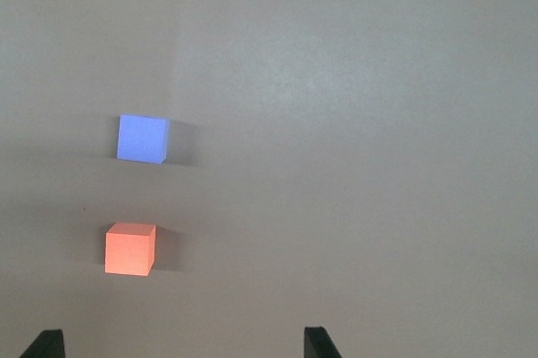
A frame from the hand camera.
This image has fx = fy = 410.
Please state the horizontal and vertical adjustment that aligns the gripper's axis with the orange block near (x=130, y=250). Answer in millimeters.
100 mm to the left, 76 mm down
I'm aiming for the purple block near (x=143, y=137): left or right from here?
left
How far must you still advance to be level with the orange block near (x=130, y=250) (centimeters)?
40.5 cm
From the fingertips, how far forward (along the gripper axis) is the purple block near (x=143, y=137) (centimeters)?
38.8 cm
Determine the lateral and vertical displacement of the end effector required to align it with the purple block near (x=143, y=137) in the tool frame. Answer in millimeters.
76 mm to the left, 82 mm up
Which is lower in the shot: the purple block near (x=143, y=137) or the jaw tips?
the jaw tips
